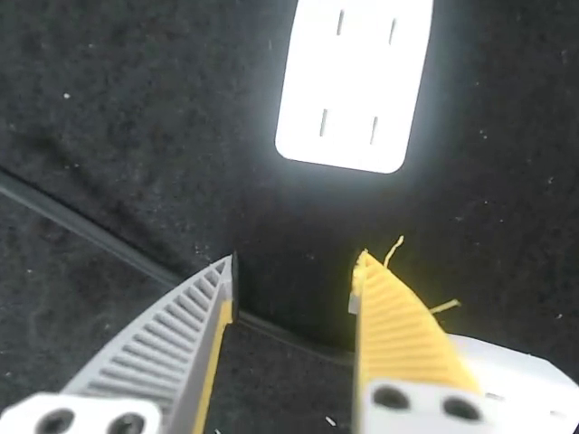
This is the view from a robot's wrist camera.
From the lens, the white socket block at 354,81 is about 9 cm away.
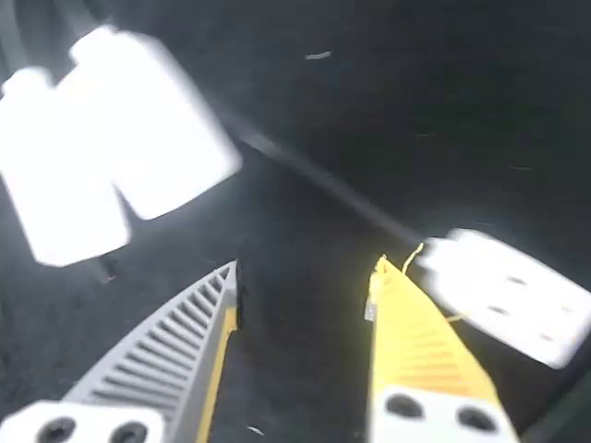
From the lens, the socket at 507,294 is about 15 cm away.
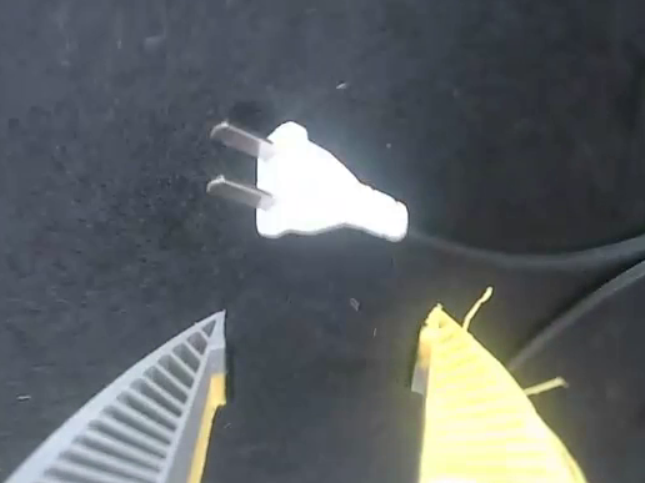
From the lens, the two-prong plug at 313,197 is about 13 cm away.
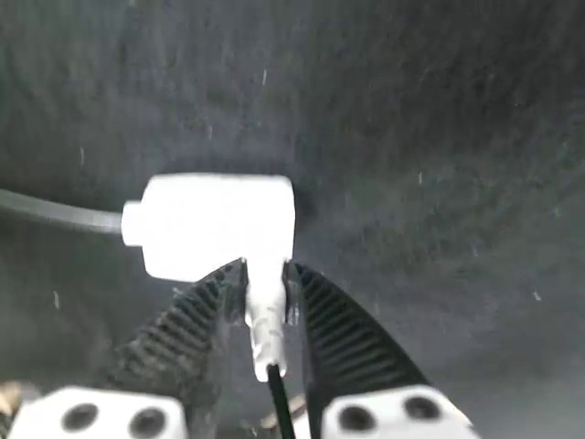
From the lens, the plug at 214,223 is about 13 cm away.
